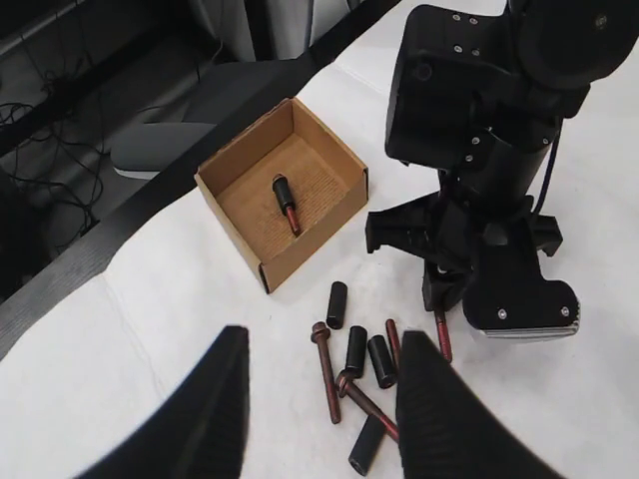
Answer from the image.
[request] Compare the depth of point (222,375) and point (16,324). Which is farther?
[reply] Point (16,324).
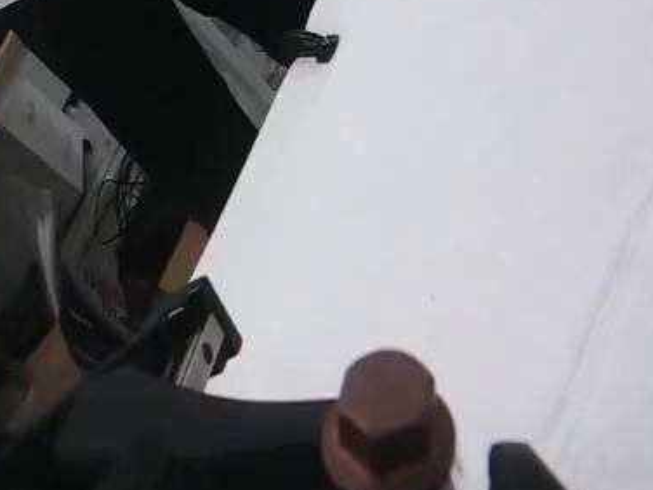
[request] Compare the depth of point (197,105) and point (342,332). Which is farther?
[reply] Point (197,105).
